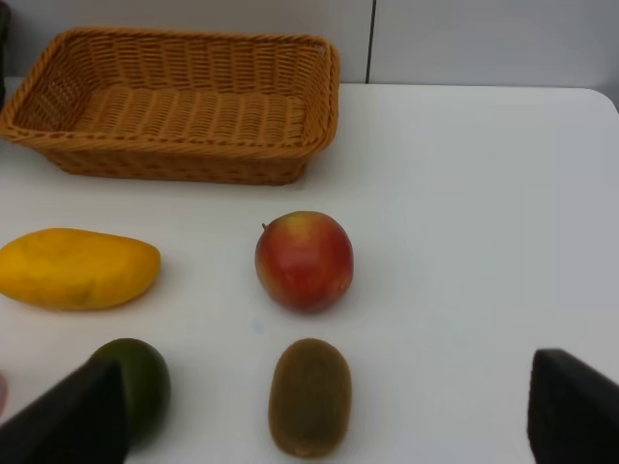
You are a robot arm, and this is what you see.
<question>Of the green avocado and the round red pomegranate, how many sit further right in the photo than the round red pomegranate: none or one? Answer in JSON.</question>
<answer>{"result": "none"}</answer>
<question>In the camera image, the green avocado is absent from which side of the brown oval kiwi: right or left? Answer in JSON.</question>
<answer>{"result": "right"}</answer>
<question>In a Cartesian frame with y pointing up over the image, would subtracting the y of the round red pomegranate from the y of the brown oval kiwi give a negative or positive number? Answer in JSON.</question>
<answer>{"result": "negative"}</answer>
<question>Which way should the camera turn, left or right, for the shallower orange-tan wicker basket near 185,160 to leave the frame before whatever is at the centre of the current view does? Answer in JSON.</question>
<answer>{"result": "right"}</answer>
